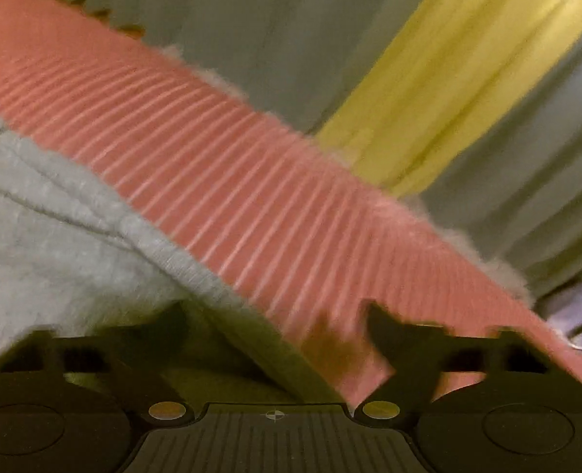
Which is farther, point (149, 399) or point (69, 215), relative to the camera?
point (69, 215)

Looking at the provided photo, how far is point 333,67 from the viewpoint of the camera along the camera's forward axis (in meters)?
0.824

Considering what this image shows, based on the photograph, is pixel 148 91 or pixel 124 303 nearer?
pixel 124 303

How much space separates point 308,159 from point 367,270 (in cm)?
10.2

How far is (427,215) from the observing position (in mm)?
1090

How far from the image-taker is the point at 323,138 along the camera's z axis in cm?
101.0

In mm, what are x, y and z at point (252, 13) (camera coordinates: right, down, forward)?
(-90, -550, 771)

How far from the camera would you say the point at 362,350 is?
21.6 cm

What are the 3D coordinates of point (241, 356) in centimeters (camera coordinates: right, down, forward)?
(-2.3, 5.8, 16.6)

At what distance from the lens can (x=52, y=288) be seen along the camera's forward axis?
149 millimetres

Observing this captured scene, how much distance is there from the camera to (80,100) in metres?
0.212

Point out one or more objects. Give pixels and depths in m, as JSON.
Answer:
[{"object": "ribbed blanket", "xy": [253, 169], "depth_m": 0.253}, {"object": "curtains", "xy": [491, 43], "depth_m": 0.658}]

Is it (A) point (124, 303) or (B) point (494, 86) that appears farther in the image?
(B) point (494, 86)

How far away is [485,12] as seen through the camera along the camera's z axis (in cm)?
61.4

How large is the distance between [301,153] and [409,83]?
66.6 centimetres

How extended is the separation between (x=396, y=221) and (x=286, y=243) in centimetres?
11.4

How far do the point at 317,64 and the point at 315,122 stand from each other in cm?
17.3

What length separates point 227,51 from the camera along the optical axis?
0.869 metres
